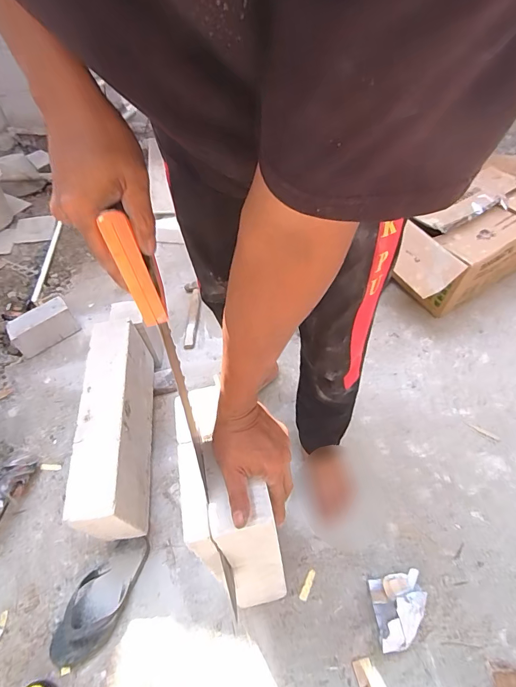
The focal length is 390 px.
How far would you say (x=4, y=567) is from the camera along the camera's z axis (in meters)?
0.865

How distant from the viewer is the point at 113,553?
859mm

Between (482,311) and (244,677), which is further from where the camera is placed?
(482,311)

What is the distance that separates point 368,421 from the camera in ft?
3.355

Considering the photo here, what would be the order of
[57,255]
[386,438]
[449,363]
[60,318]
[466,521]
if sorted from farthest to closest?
[57,255] → [60,318] → [449,363] → [386,438] → [466,521]

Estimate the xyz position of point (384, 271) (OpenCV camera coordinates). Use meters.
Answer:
(0.172, -0.098, 0.526)

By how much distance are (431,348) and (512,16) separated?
1.102 metres

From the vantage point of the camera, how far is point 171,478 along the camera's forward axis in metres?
0.964

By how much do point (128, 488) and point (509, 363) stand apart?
1053mm

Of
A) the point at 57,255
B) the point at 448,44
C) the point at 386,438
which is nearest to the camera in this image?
the point at 448,44

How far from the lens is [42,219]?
1.671 metres

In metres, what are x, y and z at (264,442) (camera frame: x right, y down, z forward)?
(0.008, 0.118, 0.458)

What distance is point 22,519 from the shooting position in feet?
3.040

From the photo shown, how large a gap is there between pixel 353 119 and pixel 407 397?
99.4 centimetres

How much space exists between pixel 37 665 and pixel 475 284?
4.589ft

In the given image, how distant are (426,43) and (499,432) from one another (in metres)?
1.028

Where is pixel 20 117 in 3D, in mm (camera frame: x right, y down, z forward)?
(-1301, -1243, 2126)

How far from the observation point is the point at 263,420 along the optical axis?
477 mm

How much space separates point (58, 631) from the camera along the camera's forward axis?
30.61 inches

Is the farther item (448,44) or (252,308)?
(252,308)

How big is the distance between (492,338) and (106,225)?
1191 mm

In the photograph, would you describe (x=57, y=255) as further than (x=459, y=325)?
Yes

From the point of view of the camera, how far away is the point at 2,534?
904mm
